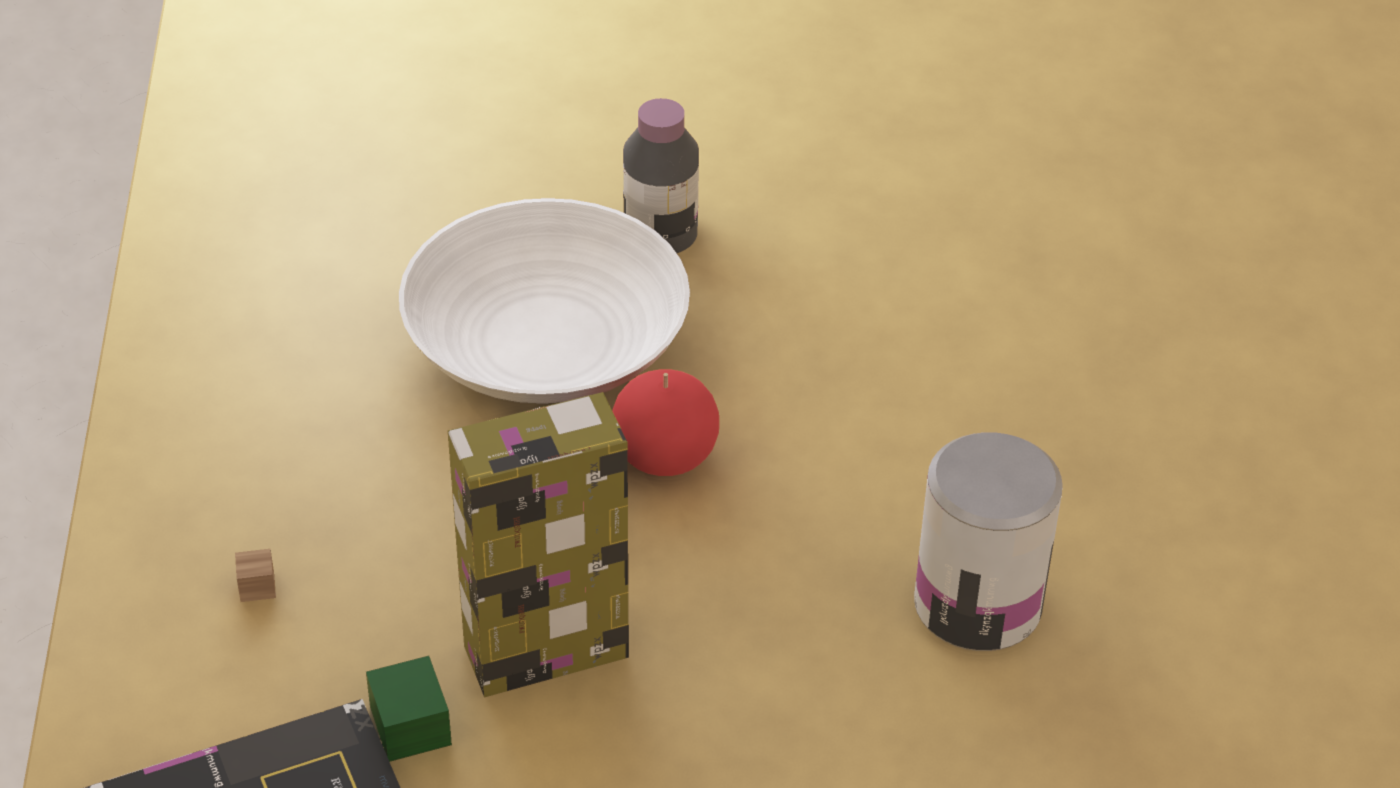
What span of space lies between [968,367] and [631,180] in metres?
0.25

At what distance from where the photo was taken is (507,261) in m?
1.67

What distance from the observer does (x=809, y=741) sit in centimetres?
141.4

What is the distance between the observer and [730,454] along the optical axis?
1571 millimetres

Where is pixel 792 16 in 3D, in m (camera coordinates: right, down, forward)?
(0.068, -0.278, 1.893)

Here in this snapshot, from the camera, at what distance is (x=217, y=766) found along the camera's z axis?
1.38 meters

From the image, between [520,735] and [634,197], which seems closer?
[520,735]

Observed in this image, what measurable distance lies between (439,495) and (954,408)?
0.33 m

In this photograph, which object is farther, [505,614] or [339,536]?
[339,536]

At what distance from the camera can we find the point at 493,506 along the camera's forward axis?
1.33 meters

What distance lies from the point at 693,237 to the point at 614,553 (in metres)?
0.37

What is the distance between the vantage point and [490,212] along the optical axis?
1.67m

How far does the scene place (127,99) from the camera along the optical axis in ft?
9.47

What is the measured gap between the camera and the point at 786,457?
1570 millimetres

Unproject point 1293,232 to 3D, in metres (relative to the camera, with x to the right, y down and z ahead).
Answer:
(0.399, -0.109, 1.727)

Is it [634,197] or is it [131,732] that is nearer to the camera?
[131,732]

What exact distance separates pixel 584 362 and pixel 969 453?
0.997 feet
